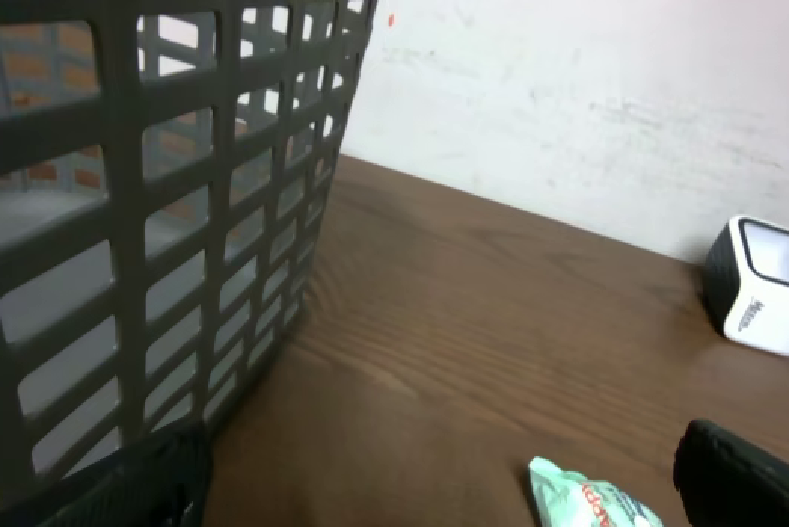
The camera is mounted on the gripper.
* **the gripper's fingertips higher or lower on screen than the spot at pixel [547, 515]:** higher
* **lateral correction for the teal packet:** right
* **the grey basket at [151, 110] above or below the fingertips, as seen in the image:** above
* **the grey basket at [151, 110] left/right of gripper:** left
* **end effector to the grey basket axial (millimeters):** 40
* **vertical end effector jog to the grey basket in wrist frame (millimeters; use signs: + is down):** -57
